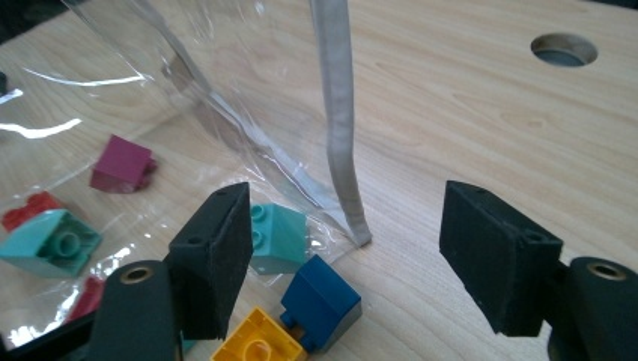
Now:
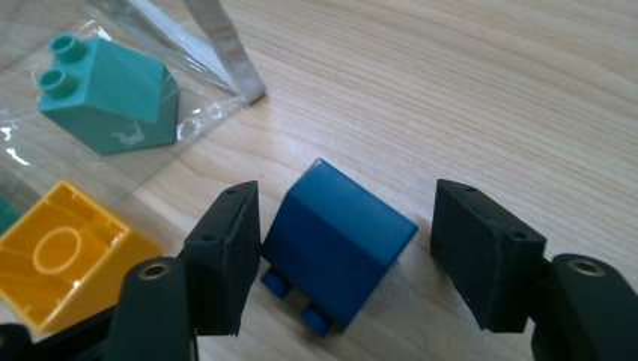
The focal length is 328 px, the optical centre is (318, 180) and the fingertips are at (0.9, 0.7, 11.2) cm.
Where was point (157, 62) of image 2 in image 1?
[302, 215]
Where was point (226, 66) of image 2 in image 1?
[347, 218]
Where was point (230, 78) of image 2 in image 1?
[349, 227]
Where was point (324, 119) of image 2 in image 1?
[410, 263]
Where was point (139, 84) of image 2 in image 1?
[294, 235]
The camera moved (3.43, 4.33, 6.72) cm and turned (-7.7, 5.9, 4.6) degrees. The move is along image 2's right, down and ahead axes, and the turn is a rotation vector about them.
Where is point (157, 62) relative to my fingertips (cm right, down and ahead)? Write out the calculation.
In image 1: (302, 215)
Lens distortion: small
Corrected for the turn = (302, 215) rotated by (7.7, -5.9, -4.6) degrees = (269, 173)
Parallax in x = 269 − 157 = 112 px
Pixels from centre = 269 − 318 = -49 px
Depth = (focal length × move right − pixels from centre × move ahead) ÷ parallax = (328 × 3.43 − (-49) × 6.72) ÷ 112 = (1125.04 − (-329.28)) ÷ 112 = 1454.32 ÷ 112 = 13.0 cm
Right of the camera = (x − centre x) × depth ÷ focal length = (157 − 318) × 13.0 ÷ 328 = -6.4 cm
Down from the camera = (y − centre y) × depth ÷ focal length = (62 − 180) × 13.0 ÷ 328 = -4.7 cm
Offset = (right, down, depth) − fingertips = (-6.4, -4.7, 13.0) − (0.9, 0.7, 11.2) = (-7.3, -5.4, 1.8) cm
If I closed now, would that point be between the fingertips? no
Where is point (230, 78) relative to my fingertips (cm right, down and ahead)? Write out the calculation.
In image 1: (349, 227)
Lens distortion: small
Corrected for the turn = (349, 227) rotated by (7.7, -5.9, -4.6) degrees = (317, 181)
Parallax in y = 181 − 78 = 103 px
Pixels from centre = 181 − 180 = 1 px
Depth = (focal length × move down − pixels from centre × move ahead) ÷ parallax = (328 × 4.33 − 1 × 6.72) ÷ 103 = (1420.24 − 6.72) ÷ 103 = 1413.52 ÷ 103 = 13.7 cm
Right of the camera = (x − centre x) × depth ÷ focal length = (230 − 318) × 13.7 ÷ 328 = -3.7 cm
Down from the camera = (y − centre y) × depth ÷ focal length = (78 − 180) × 13.7 ÷ 328 = -4.3 cm
Offset = (right, down, depth) − fingertips = (-3.7, -4.3, 13.7) − (0.9, 0.7, 11.2) = (-4.6, -5.0, 2.5) cm
If I closed now, would that point be between the fingertips? no
